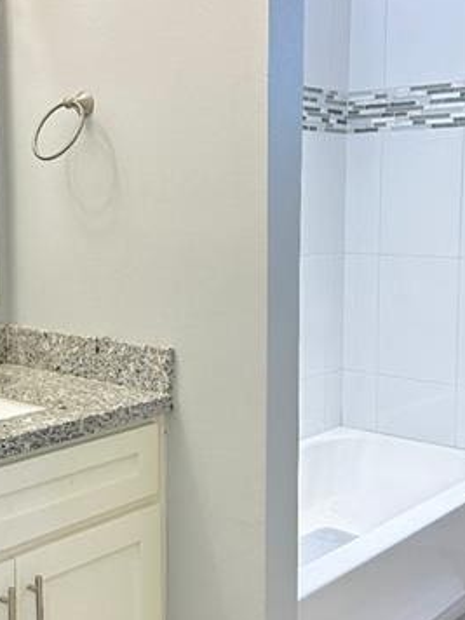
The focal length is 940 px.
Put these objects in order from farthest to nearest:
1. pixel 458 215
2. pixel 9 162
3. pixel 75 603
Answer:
pixel 458 215, pixel 9 162, pixel 75 603

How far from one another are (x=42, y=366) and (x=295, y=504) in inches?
28.8

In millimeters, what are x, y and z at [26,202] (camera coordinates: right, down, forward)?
(-518, -270, 2344)

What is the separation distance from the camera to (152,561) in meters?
2.08

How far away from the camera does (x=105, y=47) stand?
2.11 metres

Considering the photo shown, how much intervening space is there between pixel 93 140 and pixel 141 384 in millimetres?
573

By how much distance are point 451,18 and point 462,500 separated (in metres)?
1.67

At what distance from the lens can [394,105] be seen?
3525 mm

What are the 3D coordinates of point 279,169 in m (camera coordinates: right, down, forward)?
(0.09, -0.28, 1.89)

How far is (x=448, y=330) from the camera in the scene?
348 centimetres

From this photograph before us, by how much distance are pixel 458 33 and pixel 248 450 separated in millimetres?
2037

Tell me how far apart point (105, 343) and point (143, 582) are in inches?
21.3

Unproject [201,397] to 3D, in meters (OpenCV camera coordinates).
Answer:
(-0.07, 0.19, 2.03)

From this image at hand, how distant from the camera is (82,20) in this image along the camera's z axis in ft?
7.04

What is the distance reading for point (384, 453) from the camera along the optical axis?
3.58 meters

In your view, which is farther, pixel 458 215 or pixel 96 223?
pixel 458 215

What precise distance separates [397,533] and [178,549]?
0.76m

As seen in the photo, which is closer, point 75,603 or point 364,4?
point 75,603

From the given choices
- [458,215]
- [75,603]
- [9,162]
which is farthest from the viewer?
[458,215]

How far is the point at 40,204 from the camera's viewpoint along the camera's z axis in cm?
231

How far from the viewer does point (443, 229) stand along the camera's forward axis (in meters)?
3.46

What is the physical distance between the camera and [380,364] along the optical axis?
3.65m

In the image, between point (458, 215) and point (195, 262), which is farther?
point (458, 215)
